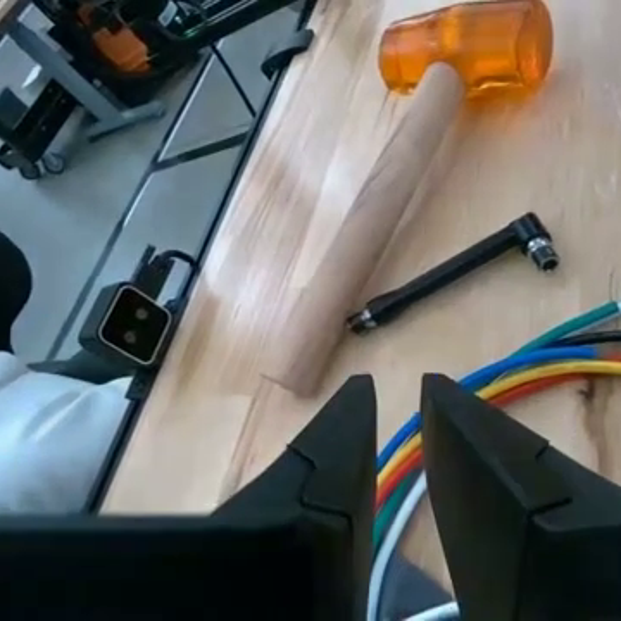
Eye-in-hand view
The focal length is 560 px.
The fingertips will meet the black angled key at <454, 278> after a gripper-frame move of 5 centimeters to the right, 3 centimeters down and 17 centimeters forward.
